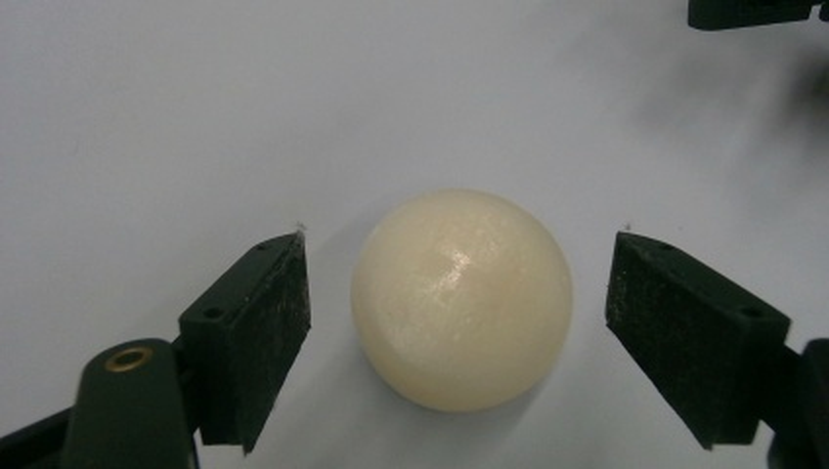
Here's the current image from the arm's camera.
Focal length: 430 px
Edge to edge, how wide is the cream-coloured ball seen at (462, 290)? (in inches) Around 2.5 in
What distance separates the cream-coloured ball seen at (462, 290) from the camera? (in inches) Around 4.6 in
